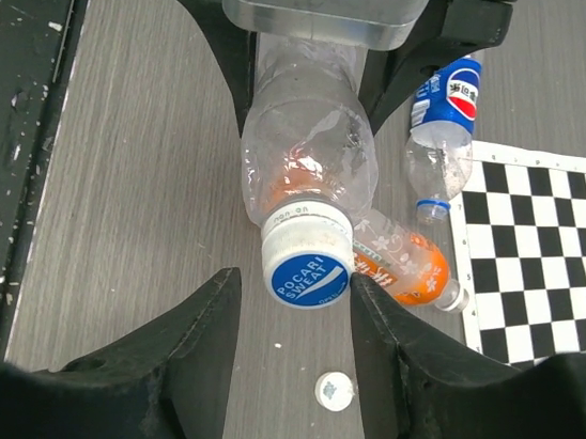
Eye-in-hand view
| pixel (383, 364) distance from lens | 8.1 centimetres |
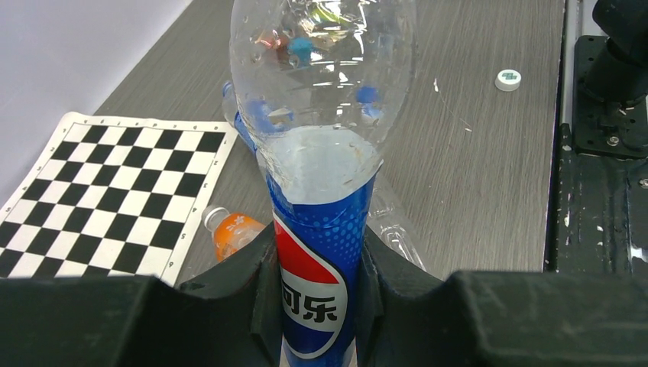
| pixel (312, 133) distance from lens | 8.3 centimetres |
